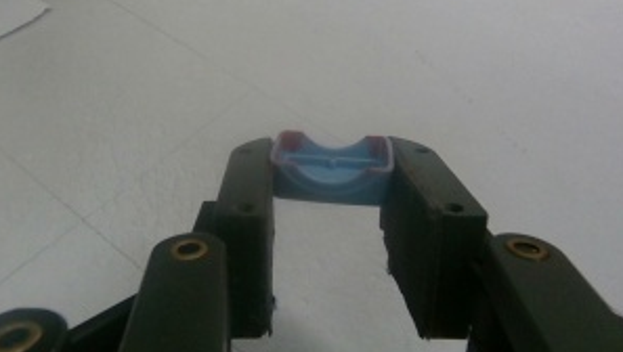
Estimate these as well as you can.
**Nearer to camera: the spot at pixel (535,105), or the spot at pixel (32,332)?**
the spot at pixel (32,332)

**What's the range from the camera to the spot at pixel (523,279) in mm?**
roughly 63 millimetres

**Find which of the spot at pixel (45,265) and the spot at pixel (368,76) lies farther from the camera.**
the spot at pixel (368,76)

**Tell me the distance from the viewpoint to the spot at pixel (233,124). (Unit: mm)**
roughly 187 millimetres

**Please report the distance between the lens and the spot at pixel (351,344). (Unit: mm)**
roughly 142 millimetres

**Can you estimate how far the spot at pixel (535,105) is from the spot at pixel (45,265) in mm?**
roughly 229 millimetres

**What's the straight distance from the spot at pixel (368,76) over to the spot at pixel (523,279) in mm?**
roughly 172 millimetres

